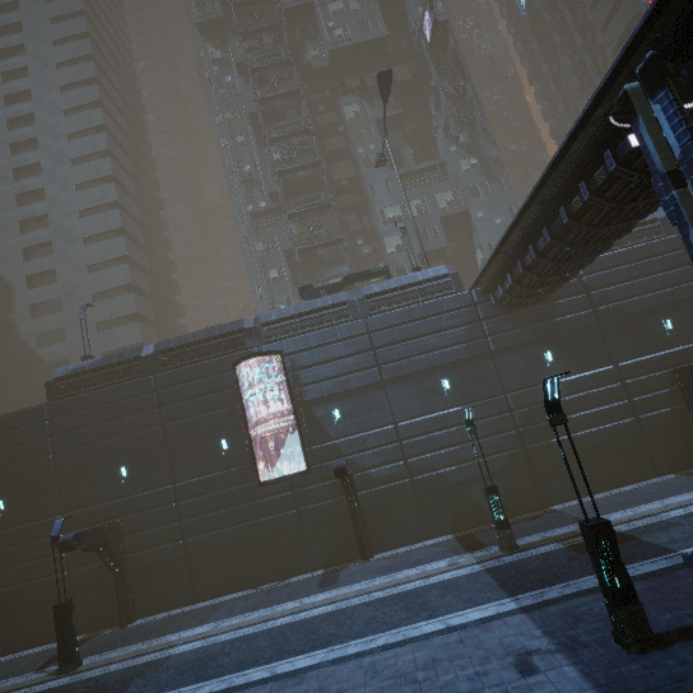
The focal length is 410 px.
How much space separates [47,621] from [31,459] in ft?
26.8

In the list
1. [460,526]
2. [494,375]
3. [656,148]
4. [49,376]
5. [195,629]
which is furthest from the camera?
[49,376]

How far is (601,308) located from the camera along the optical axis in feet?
71.9

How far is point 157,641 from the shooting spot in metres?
15.7

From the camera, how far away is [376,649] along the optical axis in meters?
10.5

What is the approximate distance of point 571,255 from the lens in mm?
16016

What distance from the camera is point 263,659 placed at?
11.7m

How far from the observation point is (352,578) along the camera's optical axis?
16913 mm

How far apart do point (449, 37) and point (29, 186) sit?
44017 mm

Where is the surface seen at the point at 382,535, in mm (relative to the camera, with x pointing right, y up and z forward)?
(1838, -9552, 19941)

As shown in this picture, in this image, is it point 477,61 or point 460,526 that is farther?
point 477,61

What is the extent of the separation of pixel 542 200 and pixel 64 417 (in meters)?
25.1

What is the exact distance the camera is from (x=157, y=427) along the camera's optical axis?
2169 centimetres

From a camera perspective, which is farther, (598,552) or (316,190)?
(316,190)

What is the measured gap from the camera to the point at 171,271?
52.0m

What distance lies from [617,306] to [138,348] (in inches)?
1052

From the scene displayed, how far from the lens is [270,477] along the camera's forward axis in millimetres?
20921

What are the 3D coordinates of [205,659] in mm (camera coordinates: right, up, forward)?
(-4597, -10241, 12782)

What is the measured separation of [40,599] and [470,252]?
138 ft

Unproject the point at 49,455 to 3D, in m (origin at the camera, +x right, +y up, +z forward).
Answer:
(-15.98, -5.91, 21.81)

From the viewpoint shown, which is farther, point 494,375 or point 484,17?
point 484,17

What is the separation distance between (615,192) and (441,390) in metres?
12.1

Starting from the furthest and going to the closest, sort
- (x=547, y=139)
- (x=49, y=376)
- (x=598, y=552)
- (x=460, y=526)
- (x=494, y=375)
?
(x=547, y=139) > (x=49, y=376) > (x=494, y=375) > (x=460, y=526) > (x=598, y=552)
